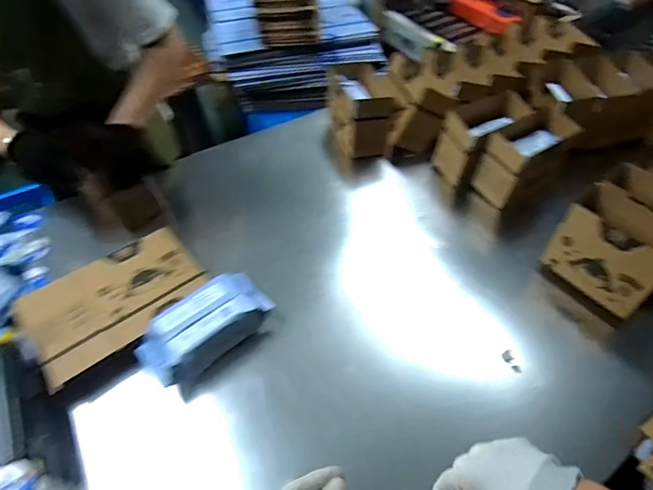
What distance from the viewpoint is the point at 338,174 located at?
117.4 centimetres

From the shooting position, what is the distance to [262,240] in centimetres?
130.0

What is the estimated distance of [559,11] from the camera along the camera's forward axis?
1366mm

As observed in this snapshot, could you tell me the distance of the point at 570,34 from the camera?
1123 millimetres

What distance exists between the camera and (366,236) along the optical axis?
119.4cm

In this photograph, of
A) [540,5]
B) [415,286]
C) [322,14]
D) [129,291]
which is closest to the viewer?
[129,291]

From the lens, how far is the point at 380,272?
47.73 inches

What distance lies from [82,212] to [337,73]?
709 mm

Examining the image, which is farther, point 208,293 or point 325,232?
point 325,232

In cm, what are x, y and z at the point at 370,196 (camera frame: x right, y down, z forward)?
(12.7, -13.5, 115.3)

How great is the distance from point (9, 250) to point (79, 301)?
27.74 inches

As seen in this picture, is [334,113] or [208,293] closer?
[208,293]

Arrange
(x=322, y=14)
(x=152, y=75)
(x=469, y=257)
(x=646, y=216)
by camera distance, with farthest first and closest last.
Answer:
(x=322, y=14) → (x=469, y=257) → (x=152, y=75) → (x=646, y=216)

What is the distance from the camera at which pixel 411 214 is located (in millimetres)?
1117

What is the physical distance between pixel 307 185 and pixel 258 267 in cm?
30.6

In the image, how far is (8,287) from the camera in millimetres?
1194

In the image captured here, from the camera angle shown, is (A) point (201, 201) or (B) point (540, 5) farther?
(B) point (540, 5)

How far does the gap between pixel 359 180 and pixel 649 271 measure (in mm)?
715

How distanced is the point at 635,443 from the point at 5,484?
0.87 metres

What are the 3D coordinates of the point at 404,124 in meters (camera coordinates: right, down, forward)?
(0.196, -0.298, 1.012)

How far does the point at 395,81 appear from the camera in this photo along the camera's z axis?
1024 millimetres

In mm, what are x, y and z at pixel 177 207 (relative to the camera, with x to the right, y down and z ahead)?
(-435, -110, 1274)

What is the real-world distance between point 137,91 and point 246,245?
538 mm
